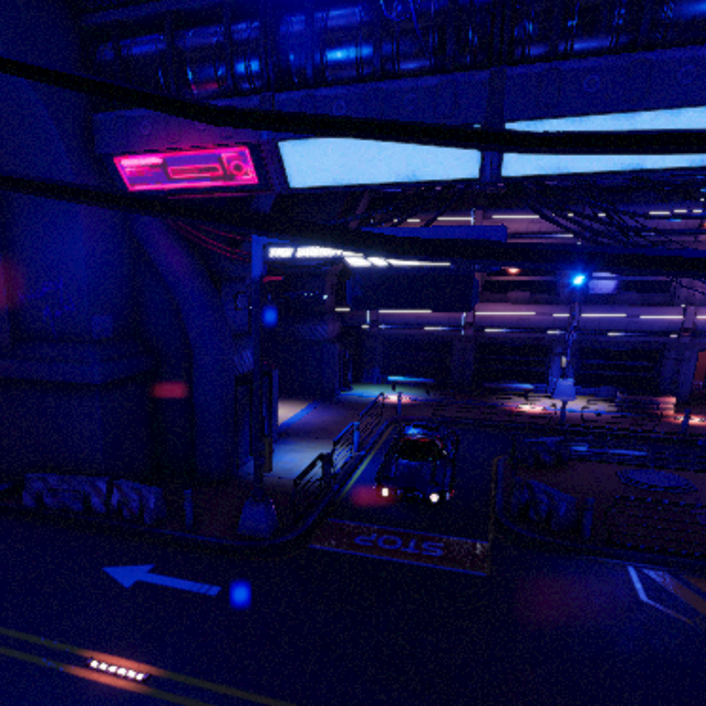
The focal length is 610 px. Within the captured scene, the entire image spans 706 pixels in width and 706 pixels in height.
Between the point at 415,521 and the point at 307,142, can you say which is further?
the point at 415,521

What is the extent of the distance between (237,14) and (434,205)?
2010 cm

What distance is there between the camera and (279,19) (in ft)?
48.7

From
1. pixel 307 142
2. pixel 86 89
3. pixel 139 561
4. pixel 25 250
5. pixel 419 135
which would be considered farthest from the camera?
pixel 25 250

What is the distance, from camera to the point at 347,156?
15.1 m

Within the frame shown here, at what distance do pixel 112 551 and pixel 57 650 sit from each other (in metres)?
3.96

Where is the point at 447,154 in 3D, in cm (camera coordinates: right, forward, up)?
(195, 1473, 429)

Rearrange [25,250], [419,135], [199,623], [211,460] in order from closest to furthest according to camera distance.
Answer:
1. [419,135]
2. [199,623]
3. [25,250]
4. [211,460]

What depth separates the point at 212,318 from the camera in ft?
58.3

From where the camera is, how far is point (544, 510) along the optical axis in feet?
53.5

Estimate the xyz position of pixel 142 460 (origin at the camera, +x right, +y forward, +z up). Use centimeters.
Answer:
(-661, 1797, -339)

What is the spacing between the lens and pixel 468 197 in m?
33.9

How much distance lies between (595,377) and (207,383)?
23.4 meters

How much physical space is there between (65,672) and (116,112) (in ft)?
43.8

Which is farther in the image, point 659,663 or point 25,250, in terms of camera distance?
point 25,250

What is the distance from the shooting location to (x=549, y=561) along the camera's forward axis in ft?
47.9

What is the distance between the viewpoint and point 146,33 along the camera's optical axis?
53.8 ft

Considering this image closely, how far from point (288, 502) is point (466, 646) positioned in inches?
284

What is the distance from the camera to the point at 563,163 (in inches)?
573

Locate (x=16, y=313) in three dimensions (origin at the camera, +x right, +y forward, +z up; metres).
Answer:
(-9.71, 16.44, 1.15)

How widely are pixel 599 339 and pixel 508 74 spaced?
71.8 ft

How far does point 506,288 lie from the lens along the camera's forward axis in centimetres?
3459

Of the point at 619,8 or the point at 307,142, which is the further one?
the point at 307,142
